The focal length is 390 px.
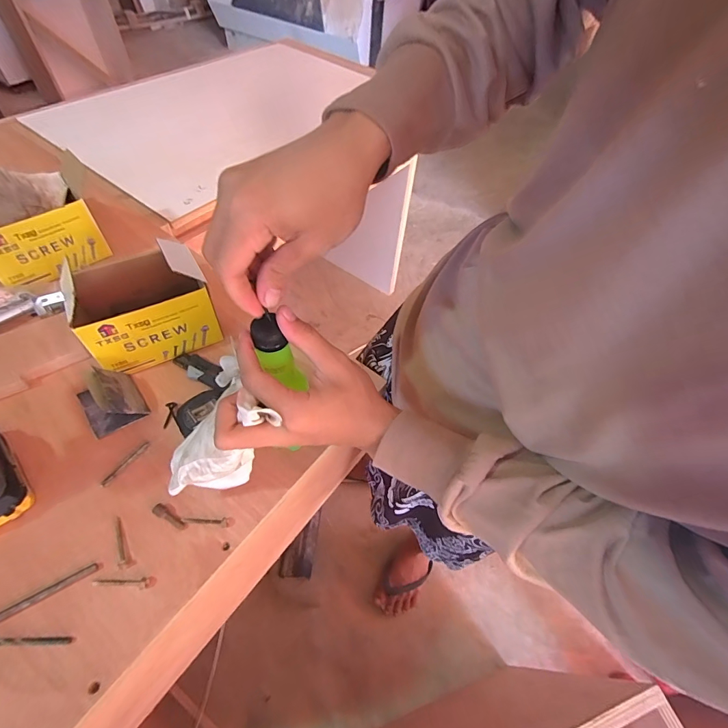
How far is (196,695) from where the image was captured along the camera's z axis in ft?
3.001

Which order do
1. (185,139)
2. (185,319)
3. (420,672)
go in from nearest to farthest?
(185,319) → (420,672) → (185,139)

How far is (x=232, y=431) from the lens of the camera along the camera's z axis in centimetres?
29.7

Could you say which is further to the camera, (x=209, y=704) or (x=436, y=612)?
(x=436, y=612)

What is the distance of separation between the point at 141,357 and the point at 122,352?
0.081 feet

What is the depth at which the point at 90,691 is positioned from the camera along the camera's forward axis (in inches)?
12.96

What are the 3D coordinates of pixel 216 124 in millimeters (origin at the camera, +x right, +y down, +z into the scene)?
(-434, -703, 1138)

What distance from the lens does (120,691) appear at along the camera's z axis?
0.356m

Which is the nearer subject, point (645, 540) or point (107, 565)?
point (645, 540)

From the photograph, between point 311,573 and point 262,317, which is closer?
point 262,317

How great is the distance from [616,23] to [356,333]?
56.13 inches

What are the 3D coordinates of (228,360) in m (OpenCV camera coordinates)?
(-0.132, -0.003, 0.375)

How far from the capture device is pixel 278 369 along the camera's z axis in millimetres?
338

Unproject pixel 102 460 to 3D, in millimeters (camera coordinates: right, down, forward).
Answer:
(-297, 109, 439)

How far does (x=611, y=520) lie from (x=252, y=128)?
134.1cm

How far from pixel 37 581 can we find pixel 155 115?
113.4 centimetres

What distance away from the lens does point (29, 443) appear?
1.458 feet

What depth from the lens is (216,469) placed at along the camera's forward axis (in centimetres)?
33.5

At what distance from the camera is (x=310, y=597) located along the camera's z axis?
1.054m

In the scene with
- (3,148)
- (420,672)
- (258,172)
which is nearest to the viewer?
(258,172)

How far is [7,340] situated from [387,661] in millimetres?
1091

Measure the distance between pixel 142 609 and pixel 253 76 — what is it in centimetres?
137.8

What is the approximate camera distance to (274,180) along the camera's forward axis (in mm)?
238
